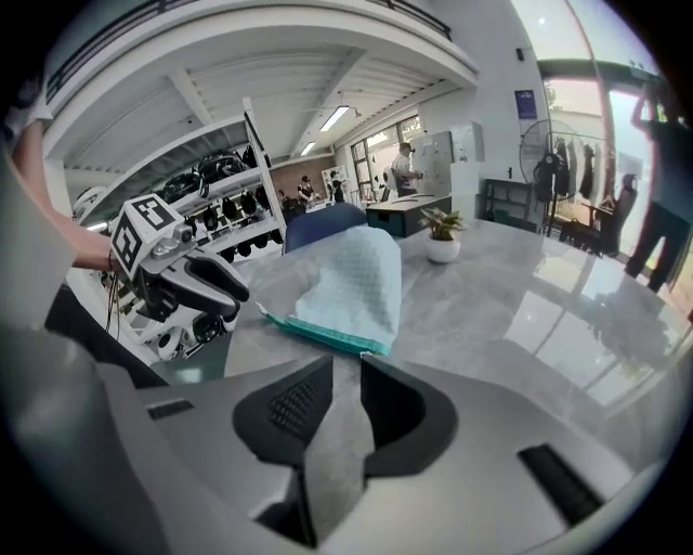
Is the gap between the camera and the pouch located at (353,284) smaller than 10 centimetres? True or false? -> false
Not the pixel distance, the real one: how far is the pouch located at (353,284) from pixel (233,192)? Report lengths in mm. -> 1816 millimetres or so.
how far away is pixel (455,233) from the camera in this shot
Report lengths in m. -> The depth is 0.225 metres.
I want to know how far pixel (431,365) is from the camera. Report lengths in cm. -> It's roughly 12.8 centimetres from the lens.
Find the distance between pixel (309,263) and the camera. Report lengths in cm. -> It's about 37.8 centimetres away.
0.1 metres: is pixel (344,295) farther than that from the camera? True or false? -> true
